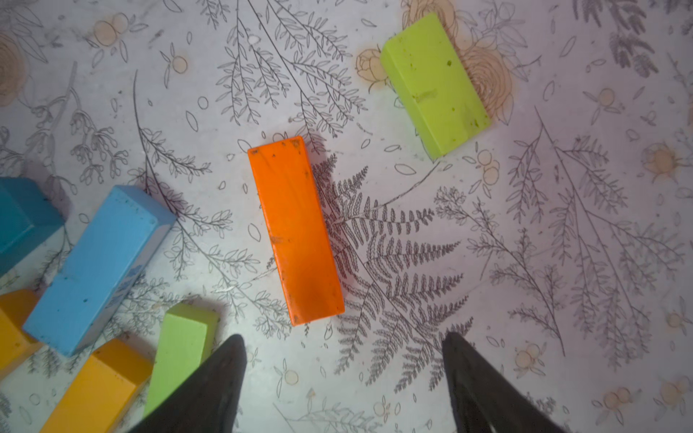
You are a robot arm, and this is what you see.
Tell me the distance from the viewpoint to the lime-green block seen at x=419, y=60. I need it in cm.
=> 12 cm
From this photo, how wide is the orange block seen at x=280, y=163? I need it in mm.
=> 29 mm
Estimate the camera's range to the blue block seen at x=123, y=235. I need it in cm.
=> 13 cm
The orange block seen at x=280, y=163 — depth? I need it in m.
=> 0.12 m
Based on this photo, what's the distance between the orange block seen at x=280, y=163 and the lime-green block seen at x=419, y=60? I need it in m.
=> 0.08 m
